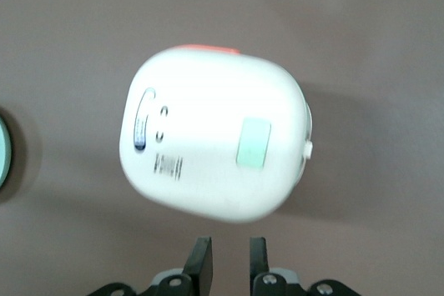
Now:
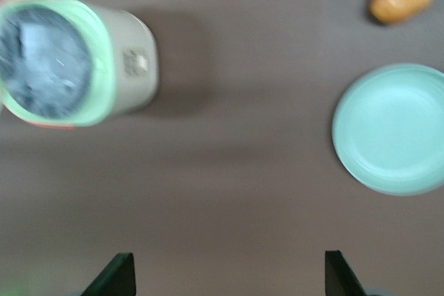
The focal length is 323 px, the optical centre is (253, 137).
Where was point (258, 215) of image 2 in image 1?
out of view
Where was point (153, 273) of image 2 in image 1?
out of view
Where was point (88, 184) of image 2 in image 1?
hidden
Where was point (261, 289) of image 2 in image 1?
out of view
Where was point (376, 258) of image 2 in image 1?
out of view
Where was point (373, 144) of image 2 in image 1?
out of view
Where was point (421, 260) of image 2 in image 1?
out of view
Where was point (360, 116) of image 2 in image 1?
out of view
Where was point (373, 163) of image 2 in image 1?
out of view
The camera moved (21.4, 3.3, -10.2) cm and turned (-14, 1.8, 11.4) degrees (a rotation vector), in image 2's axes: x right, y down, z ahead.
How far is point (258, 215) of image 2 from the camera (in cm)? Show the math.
Match in image 1: out of view, so can't triangulate
Estimated depth ≈ 58.2 cm
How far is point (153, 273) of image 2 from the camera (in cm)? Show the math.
Match in image 1: out of view, so can't triangulate
Estimated depth ≈ 66.1 cm
